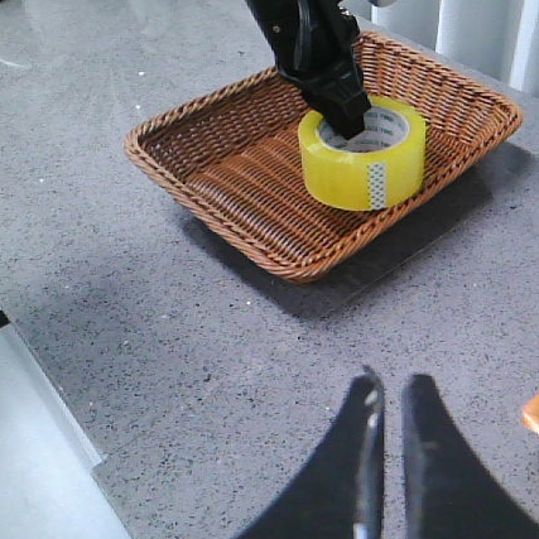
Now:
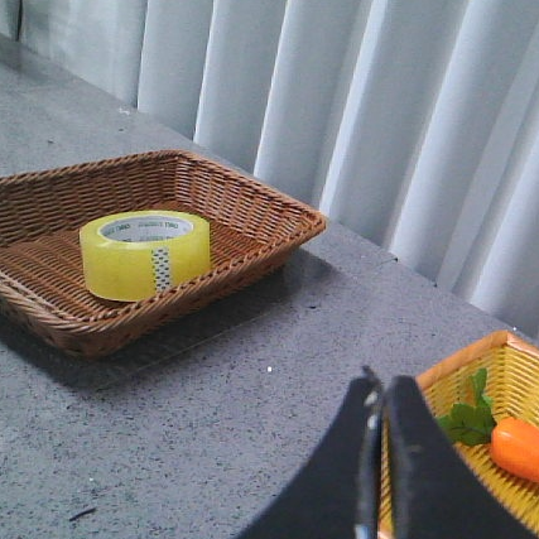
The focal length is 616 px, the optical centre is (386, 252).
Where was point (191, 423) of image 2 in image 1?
[406, 348]
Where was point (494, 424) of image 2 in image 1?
out of view
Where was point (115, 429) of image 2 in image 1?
[341, 358]
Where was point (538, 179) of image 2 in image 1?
out of view
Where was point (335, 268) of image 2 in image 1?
[534, 155]
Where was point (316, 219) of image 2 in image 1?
[511, 112]
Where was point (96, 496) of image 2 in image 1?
hidden
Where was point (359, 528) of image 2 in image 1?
on the gripper
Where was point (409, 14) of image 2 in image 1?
out of view
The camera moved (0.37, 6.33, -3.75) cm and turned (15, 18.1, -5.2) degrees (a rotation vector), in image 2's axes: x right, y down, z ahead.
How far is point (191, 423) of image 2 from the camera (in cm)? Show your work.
Match in image 1: (406, 348)
Lens distortion: small
With the camera's turn undone = (406, 348) rotated by (-15, -18.1, 5.2) degrees = (181, 526)
Disparity in y = 526 - 423 = 103 px
Pixels from centre = 526 - 252 = 274 px
Depth = (focal length * move down - pixels from centre * move ahead) / disparity = (616 * 6.33 - 274 * (-3.75)) / 103 = (3899.28 - (-1027.5)) / 103 = 4926.78 / 103 = 47.8 cm
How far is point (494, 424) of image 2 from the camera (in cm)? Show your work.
Match in image 1: out of view, so can't triangulate
Depth: about 51.4 cm
